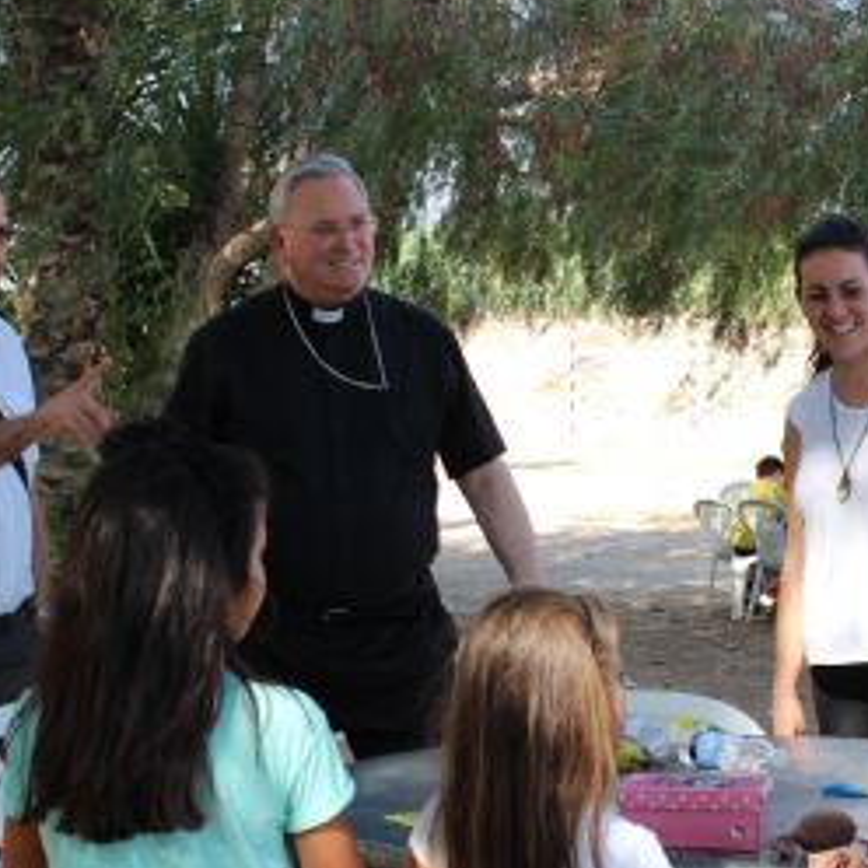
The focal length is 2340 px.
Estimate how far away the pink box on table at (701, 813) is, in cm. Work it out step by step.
Endpoints: (618, 809), (767, 814)
Real span ≈ 22.2 cm
Span in pixels = √((767 − 618)² + (814 − 809)²) = 149 px
Distance from the camera = focal length × real span / span in pixels = 2340 × 22.2 / 149 = 348.6 cm
